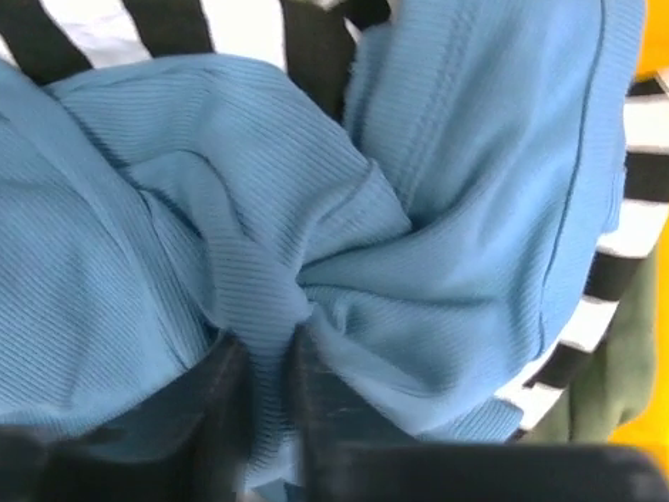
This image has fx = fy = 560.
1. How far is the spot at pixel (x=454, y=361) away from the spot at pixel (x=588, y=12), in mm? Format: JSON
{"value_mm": 90}
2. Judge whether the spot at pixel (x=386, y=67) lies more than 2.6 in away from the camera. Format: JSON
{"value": true}
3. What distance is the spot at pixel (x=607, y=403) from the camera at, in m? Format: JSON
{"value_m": 0.234}
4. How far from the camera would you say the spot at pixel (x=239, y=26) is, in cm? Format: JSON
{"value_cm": 14.2}
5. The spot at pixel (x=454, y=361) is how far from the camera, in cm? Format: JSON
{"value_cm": 14.4}
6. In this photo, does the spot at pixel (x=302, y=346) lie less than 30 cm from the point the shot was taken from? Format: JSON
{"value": true}
